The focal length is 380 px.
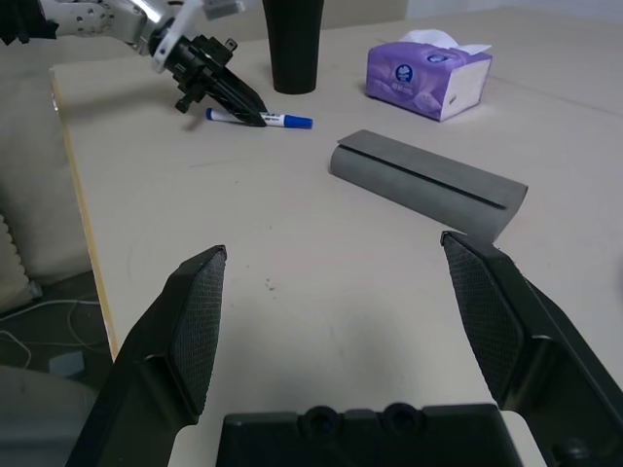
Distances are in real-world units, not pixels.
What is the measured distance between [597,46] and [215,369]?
0.901 meters

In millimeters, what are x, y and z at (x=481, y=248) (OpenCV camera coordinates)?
(50, 4, 109)

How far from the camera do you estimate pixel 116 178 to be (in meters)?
0.364

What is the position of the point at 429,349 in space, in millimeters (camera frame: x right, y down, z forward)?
(69, 65, 214)

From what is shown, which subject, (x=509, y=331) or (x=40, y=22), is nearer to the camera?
(x=509, y=331)

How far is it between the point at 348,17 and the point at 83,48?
0.795m

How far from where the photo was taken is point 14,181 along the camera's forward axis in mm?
1069

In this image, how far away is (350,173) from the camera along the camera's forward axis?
342 mm

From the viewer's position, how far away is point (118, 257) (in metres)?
0.278

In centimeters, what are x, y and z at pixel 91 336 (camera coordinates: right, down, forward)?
(-63.8, 30.8, 113.6)

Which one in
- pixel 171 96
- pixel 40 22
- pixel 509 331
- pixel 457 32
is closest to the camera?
pixel 509 331

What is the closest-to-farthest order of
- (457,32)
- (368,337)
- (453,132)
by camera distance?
1. (368,337)
2. (453,132)
3. (457,32)

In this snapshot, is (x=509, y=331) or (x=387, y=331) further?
(x=387, y=331)

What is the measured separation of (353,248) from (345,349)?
0.288ft

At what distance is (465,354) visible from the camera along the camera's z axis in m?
0.212

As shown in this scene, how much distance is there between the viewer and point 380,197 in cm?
33.4

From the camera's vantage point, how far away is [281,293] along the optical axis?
9.81 inches

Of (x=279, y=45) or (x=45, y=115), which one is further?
(x=45, y=115)

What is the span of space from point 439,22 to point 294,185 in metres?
0.803

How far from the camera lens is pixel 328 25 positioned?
1.242 metres

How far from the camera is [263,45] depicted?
748 millimetres

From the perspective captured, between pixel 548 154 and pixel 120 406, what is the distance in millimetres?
447

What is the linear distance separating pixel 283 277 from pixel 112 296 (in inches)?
4.41
